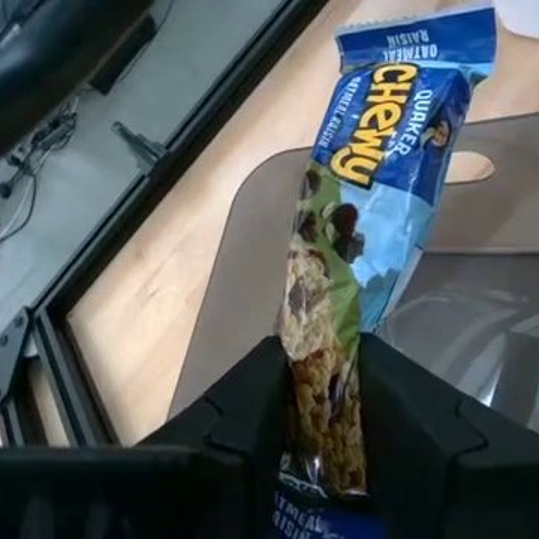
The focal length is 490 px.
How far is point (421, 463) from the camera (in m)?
0.07
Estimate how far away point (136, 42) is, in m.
2.40
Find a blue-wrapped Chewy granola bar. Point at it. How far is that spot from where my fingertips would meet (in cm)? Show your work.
Where the fingertips would meet: at (322, 359), depth ≈ 11.0 cm
Blue-wrapped Chewy granola bar: at (418, 60), depth ≈ 11.4 cm
Forward = object depth - fingertip depth = 11.4 - 11.0 = 0.4 cm
Right of the fingertips ≈ 2.3 cm
Down from the fingertips ≈ -7.0 cm
Straight-line distance = sqrt(forward^2 + right^2 + down^2) = sqrt(0.4^2 + 2.3^2 + (-7.0)^2) = 7.4 cm
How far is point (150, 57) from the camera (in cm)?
234.5
